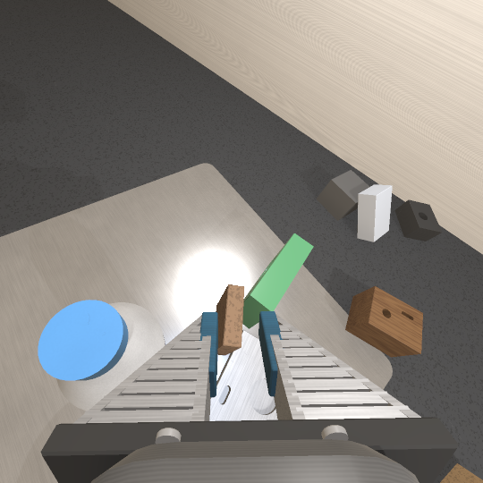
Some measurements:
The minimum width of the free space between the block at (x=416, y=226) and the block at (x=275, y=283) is 255 millimeters.
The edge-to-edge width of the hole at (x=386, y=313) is 11 millimeters.
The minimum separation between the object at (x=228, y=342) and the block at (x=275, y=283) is 5 millimeters.
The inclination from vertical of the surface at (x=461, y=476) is 30°.
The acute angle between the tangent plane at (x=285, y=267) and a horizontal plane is 0°.
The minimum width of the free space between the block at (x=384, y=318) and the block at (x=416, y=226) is 170 millimeters.
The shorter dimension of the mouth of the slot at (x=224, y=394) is 7 millimeters.
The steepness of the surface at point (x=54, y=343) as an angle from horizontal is 0°.
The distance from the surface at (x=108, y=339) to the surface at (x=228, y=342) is 125 millimeters.
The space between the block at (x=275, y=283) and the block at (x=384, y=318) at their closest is 100 millimeters.
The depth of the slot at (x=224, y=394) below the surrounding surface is 10 millimeters.
